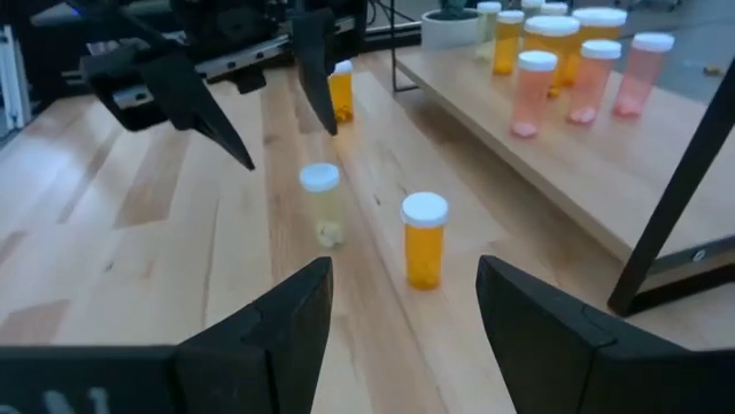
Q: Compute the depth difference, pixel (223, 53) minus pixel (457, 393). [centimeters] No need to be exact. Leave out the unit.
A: 6
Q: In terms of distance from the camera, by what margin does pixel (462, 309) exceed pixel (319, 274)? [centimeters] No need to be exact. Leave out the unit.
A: 14
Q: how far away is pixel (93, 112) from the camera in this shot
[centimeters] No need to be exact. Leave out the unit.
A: 56
